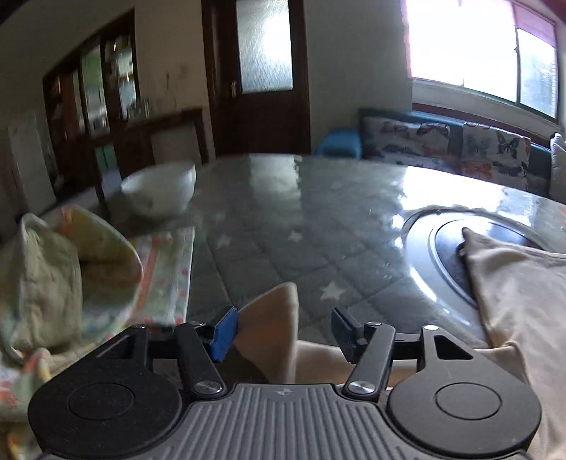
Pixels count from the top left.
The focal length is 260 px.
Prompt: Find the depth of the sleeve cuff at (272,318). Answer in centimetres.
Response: Around 17.6 centimetres.

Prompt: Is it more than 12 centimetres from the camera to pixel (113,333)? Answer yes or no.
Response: Yes.

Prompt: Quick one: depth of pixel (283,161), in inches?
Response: Around 23.4 inches.

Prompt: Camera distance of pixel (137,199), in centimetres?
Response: Around 34.0 centimetres.

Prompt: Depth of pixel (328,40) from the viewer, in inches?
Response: Around 58.9 inches.

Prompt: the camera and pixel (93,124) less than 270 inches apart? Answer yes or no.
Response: Yes.

